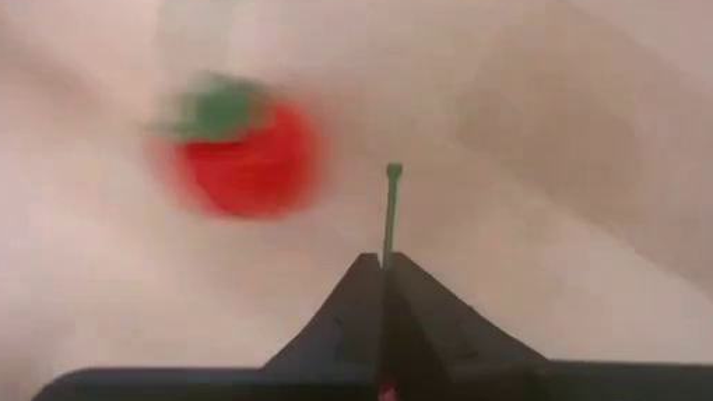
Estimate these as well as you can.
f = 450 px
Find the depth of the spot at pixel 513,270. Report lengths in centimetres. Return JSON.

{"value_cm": 15.4}

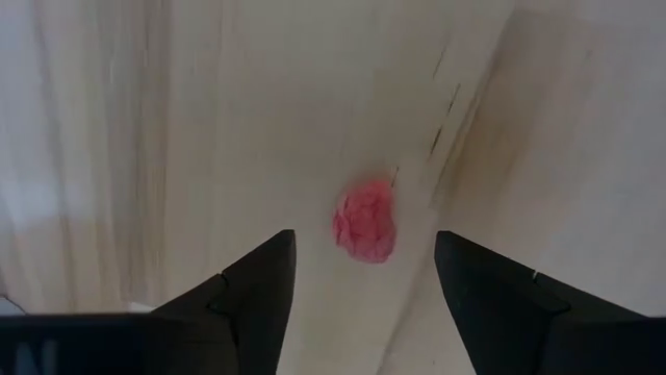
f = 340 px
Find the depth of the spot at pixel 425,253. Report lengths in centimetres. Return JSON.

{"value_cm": 14.5}

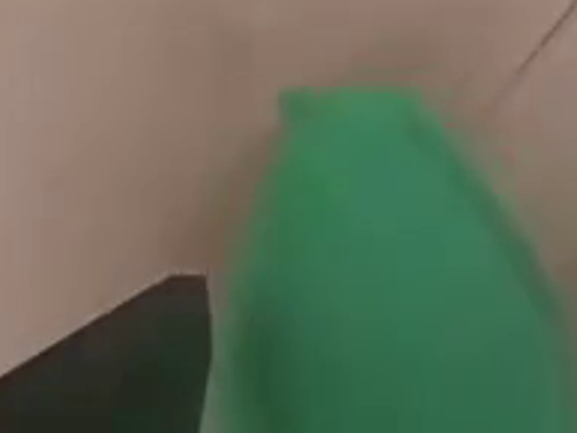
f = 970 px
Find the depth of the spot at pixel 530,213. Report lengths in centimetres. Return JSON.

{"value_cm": 14.7}

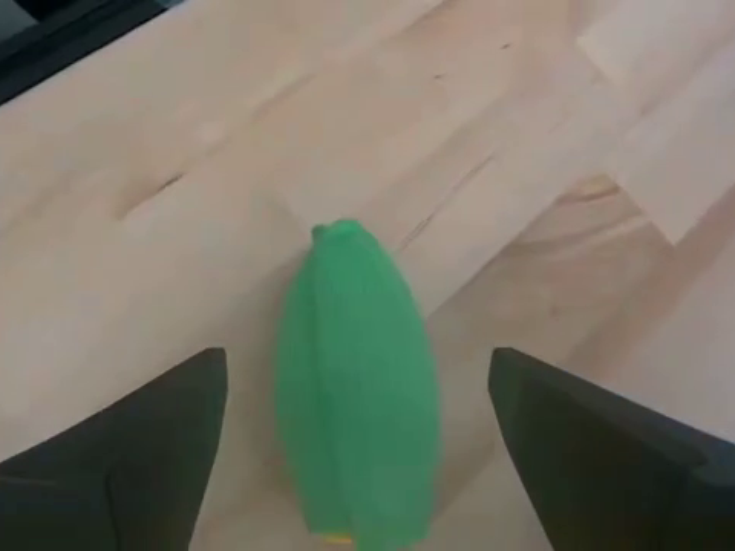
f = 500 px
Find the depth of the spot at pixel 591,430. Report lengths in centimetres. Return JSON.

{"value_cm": 7.7}

